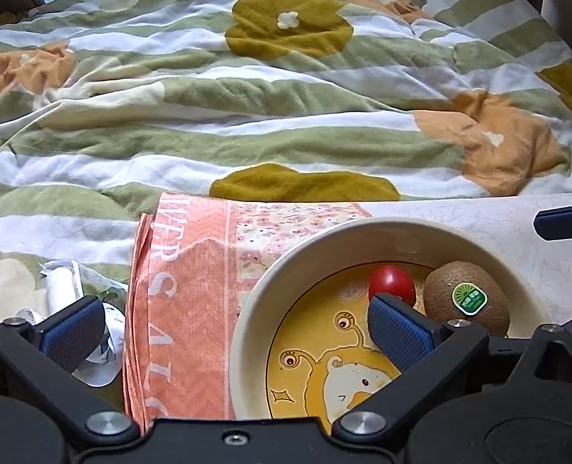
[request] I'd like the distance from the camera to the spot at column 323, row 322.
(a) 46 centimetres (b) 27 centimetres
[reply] b
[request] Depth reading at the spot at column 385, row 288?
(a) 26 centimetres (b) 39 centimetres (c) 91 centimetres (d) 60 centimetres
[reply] a
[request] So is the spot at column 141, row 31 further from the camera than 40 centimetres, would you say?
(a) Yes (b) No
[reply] a
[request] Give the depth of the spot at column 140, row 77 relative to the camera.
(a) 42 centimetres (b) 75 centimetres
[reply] b
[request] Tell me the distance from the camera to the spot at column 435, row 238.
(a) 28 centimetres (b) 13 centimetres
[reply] a
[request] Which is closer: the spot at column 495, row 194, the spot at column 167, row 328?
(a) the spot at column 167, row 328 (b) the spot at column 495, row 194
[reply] a
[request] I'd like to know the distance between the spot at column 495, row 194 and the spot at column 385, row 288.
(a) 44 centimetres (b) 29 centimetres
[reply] a
